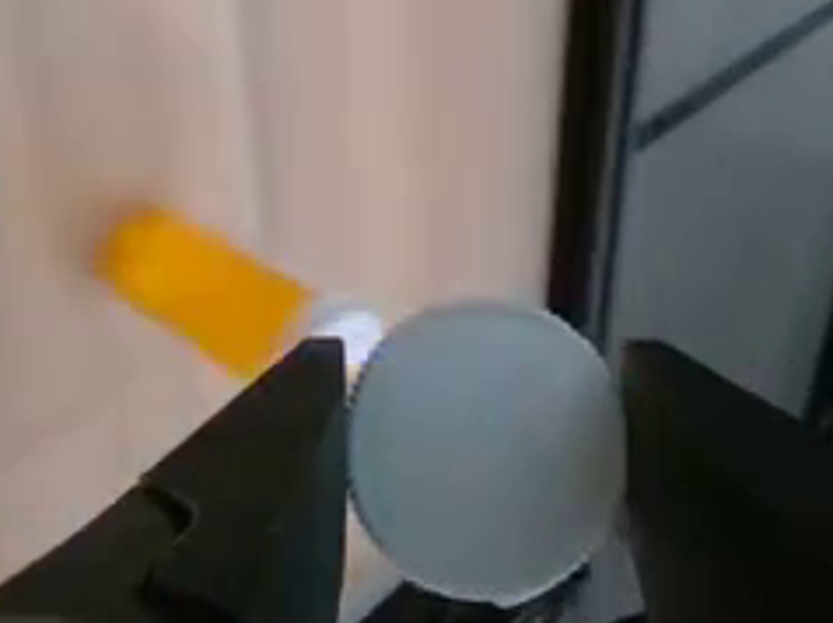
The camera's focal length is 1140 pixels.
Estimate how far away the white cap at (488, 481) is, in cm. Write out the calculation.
Physical size ≈ 2.7 cm
Edges: (488, 306), (488, 600)
Size in the image = 600 - 306 = 294 px
Depth = focal length · physical size / size in the image = 1140 · 2.7 / 294 = 10.5 cm
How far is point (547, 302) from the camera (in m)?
0.436
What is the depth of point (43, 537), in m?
0.276
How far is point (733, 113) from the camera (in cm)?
246.8
